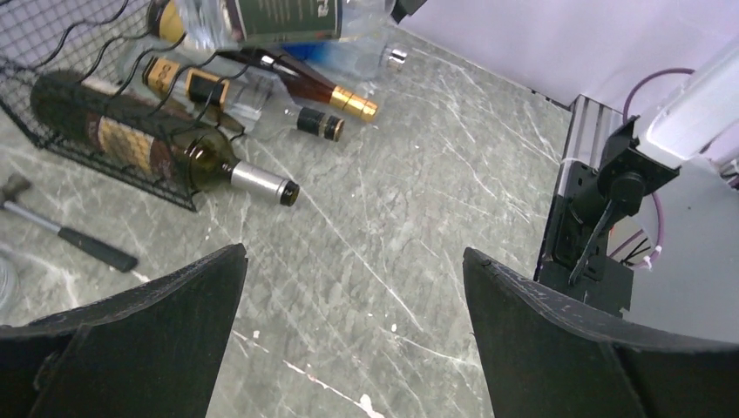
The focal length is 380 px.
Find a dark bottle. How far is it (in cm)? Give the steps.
Pixel: (132, 135)
Edge pixels: (31, 90), (297, 195)
Size in the image = √((297 − 31)² + (195 − 90)²) = 286 px
True size ≈ 29.4 cm
Depth = focal length × true size ÷ size in the image = 380 × 29.4 ÷ 286 = 39.1 cm
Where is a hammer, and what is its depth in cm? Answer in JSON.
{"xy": [109, 254], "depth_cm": 37.4}
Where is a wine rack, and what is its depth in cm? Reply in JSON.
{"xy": [42, 28], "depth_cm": 46.6}
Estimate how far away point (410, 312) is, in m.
0.42
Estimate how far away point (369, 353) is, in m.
0.39
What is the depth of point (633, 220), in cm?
56.0
